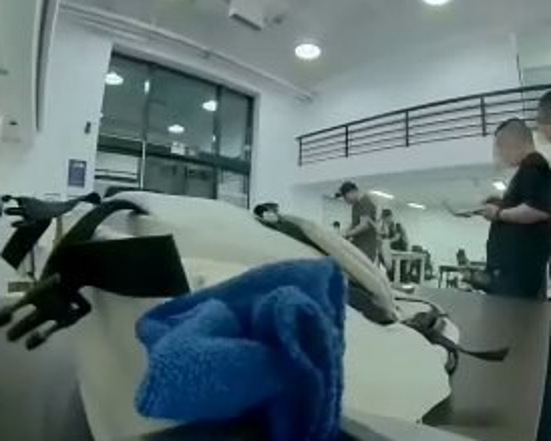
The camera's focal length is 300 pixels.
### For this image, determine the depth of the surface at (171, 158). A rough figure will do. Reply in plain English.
Maybe 6.2 m.

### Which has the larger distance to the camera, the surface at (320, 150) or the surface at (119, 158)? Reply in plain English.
The surface at (320, 150) is further.

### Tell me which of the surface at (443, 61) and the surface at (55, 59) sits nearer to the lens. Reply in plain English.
I'd say the surface at (55, 59).

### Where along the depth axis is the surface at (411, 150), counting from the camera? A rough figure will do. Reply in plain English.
Somewhere near 5.7 m.

